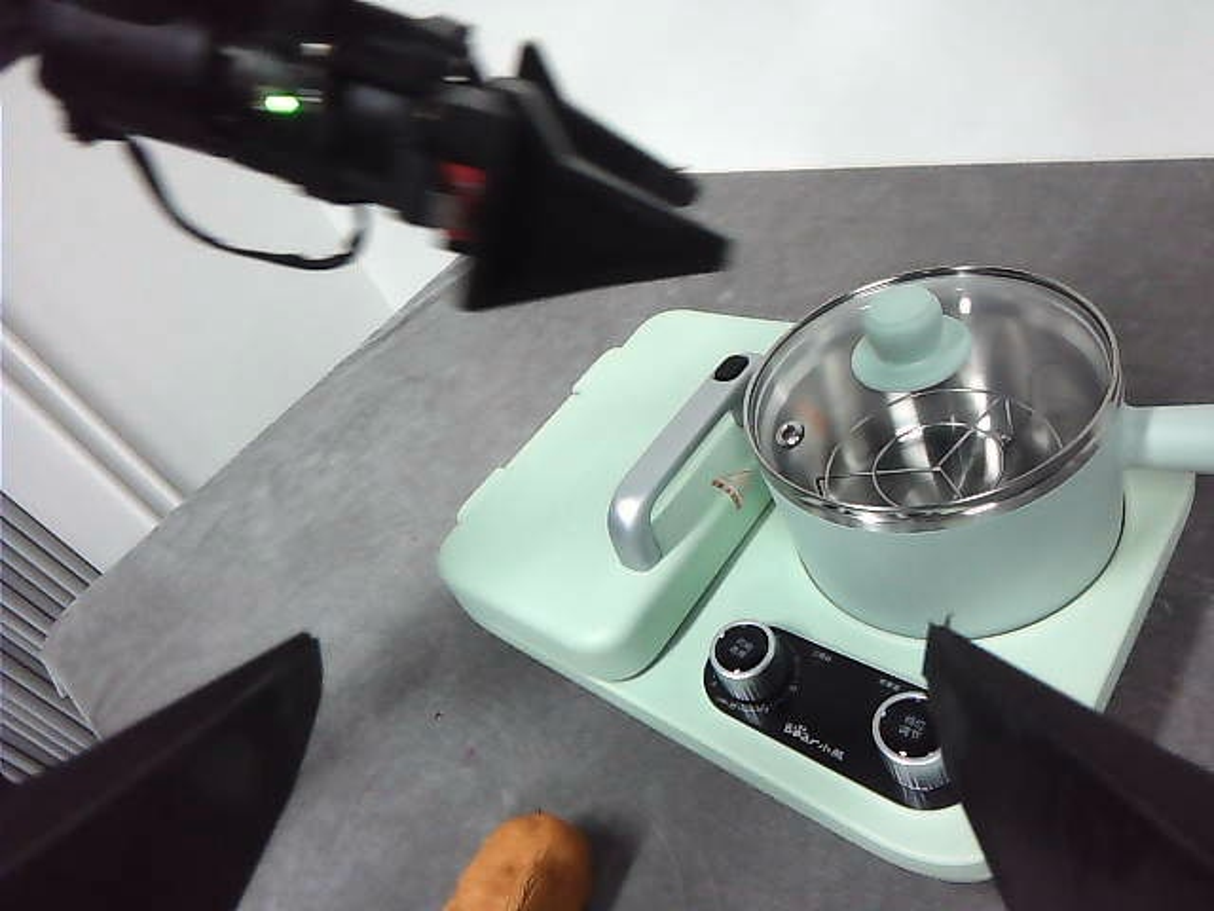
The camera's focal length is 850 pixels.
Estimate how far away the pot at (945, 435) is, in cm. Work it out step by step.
Physical size ≈ 16.9 cm
Edges: (809, 574), (1097, 310)
Apparent size = √((1097 − 809)² + (574 − 310)²) = 391 px
Distance from the camera = focal length × physical size / apparent size = 850 × 16.9 / 391 = 36.7 cm
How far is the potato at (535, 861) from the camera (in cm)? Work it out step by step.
Physical size ≈ 5.7 cm
Edges: (471, 861), (590, 861)
Apparent size = 590 − 471 = 119 px
Distance from the camera = focal length × physical size / apparent size = 850 × 5.7 / 119 = 40.7 cm
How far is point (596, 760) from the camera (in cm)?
47.9
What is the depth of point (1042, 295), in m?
0.381
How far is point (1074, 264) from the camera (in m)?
0.610
